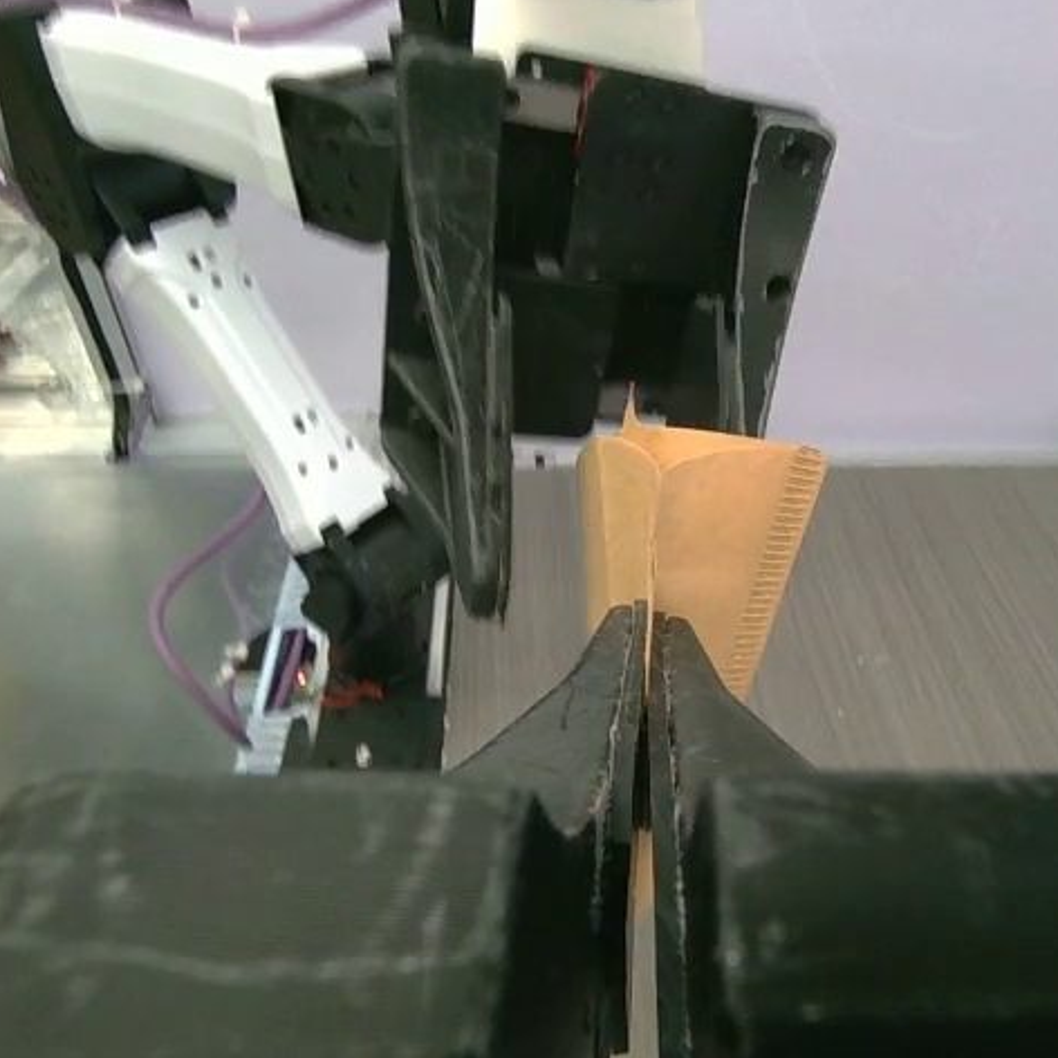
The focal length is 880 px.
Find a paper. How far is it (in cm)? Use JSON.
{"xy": [716, 527], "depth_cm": 15.3}
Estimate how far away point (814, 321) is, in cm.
84.6
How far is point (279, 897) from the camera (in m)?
0.032
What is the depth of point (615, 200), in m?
0.219
